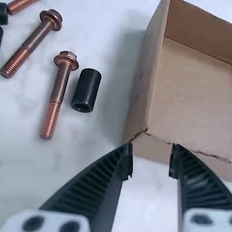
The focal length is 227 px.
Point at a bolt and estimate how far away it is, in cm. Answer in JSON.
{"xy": [55, 95], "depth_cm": 16.9}
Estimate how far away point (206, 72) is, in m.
0.245
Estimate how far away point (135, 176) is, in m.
0.174
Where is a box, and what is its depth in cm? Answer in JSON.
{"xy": [146, 93], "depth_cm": 16.1}
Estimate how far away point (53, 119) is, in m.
0.163
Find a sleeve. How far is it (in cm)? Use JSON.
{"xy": [86, 90], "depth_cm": 17.5}
